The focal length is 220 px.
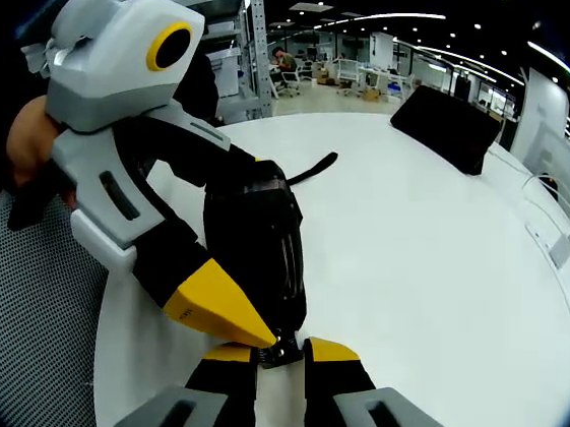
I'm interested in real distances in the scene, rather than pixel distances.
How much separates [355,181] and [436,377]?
0.215 metres

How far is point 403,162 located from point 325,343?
0.280 m

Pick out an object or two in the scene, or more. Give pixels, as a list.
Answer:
- black tape measure (257, 234)

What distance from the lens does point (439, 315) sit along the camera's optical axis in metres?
0.121

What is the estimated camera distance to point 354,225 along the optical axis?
0.632 ft

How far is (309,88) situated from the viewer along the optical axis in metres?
3.830

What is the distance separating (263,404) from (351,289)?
0.333 ft

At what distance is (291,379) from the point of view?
0.103 m

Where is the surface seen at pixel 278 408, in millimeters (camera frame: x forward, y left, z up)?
(89, 3, -114)

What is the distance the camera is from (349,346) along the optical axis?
0.116 meters

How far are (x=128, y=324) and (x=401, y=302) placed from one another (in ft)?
0.719

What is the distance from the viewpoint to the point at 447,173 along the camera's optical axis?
260 millimetres

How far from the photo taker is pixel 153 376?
0.319 ft

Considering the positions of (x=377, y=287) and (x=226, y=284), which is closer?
(x=226, y=284)

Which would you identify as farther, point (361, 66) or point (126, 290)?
point (361, 66)

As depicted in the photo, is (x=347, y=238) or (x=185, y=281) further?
(x=347, y=238)

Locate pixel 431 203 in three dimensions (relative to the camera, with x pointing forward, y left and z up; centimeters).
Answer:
(21.1, -17.1, 1.5)

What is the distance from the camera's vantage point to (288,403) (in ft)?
0.299
